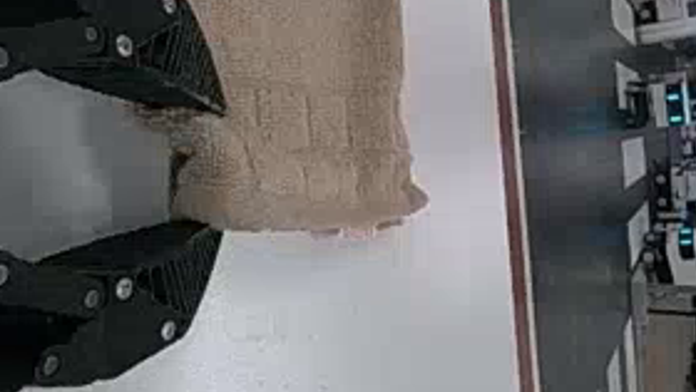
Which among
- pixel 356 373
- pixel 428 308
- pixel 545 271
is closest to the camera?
pixel 356 373

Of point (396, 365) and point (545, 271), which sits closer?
point (396, 365)

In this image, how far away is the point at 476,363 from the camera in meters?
0.404

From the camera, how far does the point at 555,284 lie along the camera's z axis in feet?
11.293

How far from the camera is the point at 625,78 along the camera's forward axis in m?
6.290

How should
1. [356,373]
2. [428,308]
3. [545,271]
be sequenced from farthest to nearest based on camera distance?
[545,271]
[428,308]
[356,373]

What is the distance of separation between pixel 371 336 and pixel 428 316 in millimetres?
63

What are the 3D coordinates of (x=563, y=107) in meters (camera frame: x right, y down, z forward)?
(1.593, -0.652, 3.811)

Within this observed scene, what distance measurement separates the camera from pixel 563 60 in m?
3.868

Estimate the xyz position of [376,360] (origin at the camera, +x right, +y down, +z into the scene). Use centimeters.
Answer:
(1.7, 9.2, 30.6)

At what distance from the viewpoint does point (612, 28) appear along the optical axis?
5.710 meters

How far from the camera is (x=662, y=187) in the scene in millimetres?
8192

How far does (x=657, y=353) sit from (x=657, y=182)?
285.8 cm

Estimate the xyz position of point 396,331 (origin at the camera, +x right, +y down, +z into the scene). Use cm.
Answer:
(3.0, 7.9, 32.2)

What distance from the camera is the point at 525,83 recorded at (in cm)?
314.9

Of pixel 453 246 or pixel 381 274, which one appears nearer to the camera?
pixel 381 274

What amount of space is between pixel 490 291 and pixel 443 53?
19.3 centimetres

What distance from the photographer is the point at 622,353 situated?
16.876 ft

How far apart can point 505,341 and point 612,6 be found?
6500mm

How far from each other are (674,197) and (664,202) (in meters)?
0.179

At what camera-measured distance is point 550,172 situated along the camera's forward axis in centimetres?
349.7

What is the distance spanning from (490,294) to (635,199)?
6.868m

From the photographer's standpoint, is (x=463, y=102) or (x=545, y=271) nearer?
(x=463, y=102)
